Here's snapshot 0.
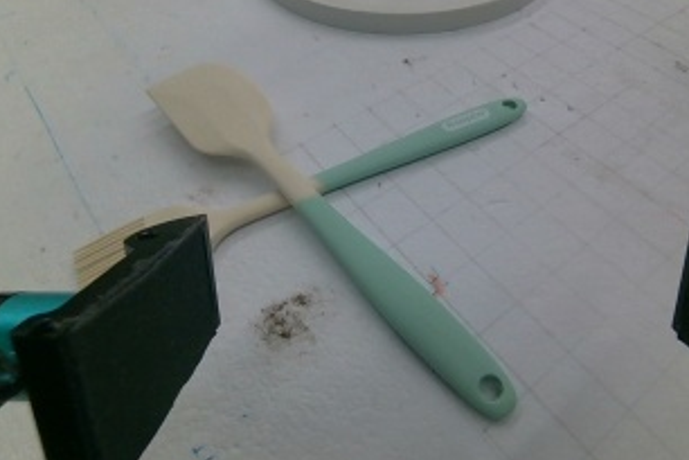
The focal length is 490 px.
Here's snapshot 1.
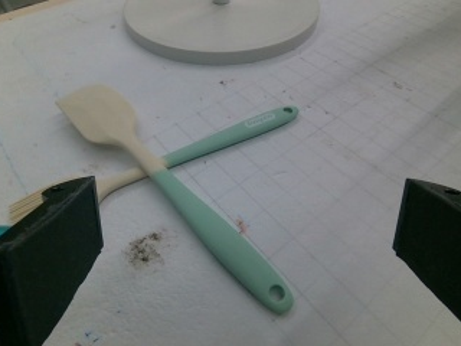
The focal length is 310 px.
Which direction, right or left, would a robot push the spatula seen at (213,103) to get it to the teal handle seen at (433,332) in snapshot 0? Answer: right
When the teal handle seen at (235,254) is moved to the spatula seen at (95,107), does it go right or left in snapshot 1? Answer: left
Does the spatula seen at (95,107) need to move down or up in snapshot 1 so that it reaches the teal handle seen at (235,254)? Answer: down
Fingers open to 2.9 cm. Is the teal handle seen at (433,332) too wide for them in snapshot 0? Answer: no
